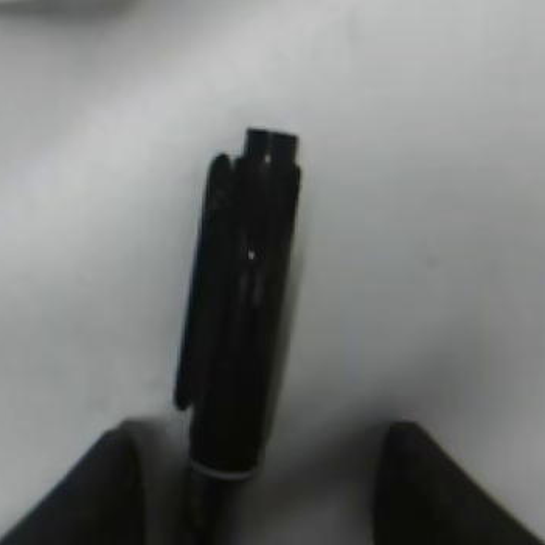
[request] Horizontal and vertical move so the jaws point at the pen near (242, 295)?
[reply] Left 0.2 cm / up 3.6 cm
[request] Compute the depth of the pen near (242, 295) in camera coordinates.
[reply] ~9.9 cm
